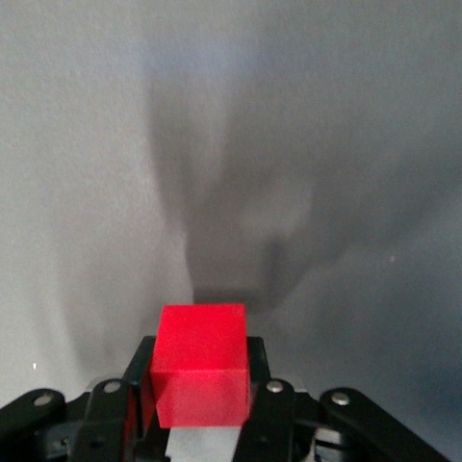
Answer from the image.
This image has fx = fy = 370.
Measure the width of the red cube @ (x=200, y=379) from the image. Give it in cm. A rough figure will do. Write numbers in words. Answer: three centimetres
